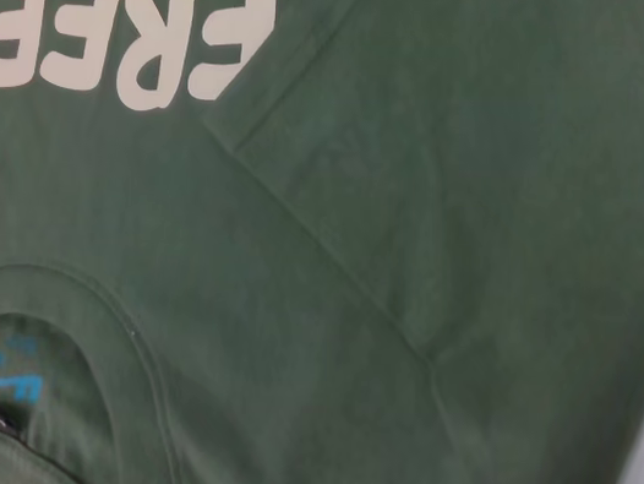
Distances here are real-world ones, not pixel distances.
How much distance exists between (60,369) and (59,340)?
0.037 ft

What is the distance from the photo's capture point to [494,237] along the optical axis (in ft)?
0.68

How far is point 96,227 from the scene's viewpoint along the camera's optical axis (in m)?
0.28

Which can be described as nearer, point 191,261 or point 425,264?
point 425,264

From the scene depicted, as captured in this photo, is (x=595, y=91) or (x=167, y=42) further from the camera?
(x=167, y=42)

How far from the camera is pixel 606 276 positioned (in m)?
0.19

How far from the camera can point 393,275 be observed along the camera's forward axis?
221 mm

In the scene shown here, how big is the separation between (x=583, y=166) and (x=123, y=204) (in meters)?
0.16

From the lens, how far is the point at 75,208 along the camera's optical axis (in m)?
0.29

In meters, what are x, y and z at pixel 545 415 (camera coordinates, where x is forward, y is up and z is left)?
(0.194, -0.045, -0.058)

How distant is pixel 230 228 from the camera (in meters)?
0.25

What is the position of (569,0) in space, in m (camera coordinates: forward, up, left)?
(0.206, 0.066, -0.068)

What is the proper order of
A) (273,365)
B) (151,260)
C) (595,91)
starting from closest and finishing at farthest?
1. (595,91)
2. (273,365)
3. (151,260)

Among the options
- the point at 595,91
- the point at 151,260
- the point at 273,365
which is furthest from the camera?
the point at 151,260

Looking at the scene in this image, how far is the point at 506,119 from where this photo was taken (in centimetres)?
21.1

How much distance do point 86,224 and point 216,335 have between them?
7.6 cm

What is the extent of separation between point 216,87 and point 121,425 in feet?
0.41

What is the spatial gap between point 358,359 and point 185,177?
0.09 m

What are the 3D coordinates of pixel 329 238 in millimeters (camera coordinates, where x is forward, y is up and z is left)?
(233, 1, -3)

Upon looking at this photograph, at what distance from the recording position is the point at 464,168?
21.5 centimetres

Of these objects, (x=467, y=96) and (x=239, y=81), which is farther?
(x=239, y=81)

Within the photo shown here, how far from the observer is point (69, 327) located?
282mm

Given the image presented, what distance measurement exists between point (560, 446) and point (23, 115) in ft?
0.80
